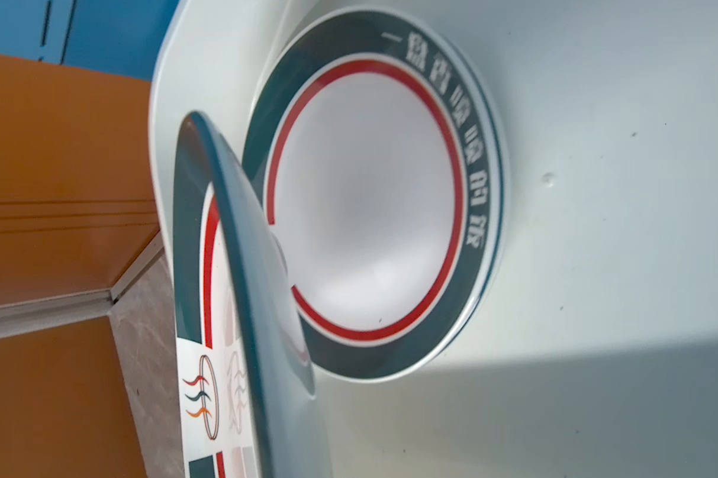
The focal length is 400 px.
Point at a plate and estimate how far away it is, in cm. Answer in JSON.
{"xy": [373, 162], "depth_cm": 23.3}
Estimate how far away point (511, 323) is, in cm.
20.8
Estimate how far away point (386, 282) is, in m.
0.236
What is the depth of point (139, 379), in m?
0.681
